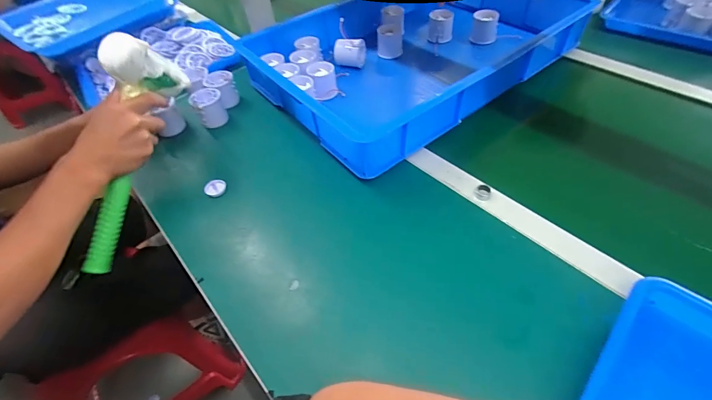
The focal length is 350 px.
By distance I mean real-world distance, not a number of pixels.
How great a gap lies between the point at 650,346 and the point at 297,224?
1.412 feet

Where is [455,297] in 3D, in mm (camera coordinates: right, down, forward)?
(124, 121, 429)

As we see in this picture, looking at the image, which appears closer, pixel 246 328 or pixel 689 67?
pixel 246 328

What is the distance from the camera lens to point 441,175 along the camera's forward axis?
20.29 inches

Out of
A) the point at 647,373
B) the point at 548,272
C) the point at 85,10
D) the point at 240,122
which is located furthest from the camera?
the point at 85,10

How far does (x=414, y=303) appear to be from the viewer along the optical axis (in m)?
0.439

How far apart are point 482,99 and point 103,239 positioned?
0.624m

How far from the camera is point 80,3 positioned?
0.849 metres

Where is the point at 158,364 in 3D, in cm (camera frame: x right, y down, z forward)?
(-63.2, 53.0, 112.9)

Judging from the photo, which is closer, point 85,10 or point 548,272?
point 548,272

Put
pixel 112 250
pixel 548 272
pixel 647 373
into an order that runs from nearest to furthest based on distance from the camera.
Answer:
pixel 647 373 → pixel 548 272 → pixel 112 250

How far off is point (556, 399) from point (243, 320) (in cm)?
33.5

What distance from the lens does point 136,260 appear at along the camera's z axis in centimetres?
72.8

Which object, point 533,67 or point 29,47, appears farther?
point 29,47

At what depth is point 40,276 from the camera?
422 mm

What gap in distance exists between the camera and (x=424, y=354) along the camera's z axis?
0.394 metres

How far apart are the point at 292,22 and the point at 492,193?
0.525 m

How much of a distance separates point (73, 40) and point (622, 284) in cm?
105.3

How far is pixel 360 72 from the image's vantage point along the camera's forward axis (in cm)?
72.0

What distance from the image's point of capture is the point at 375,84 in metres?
0.700

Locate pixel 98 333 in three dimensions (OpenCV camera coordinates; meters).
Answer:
(-0.518, 0.268, 0.709)

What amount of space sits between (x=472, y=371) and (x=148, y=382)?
1.139 metres

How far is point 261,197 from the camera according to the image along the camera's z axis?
54.4cm
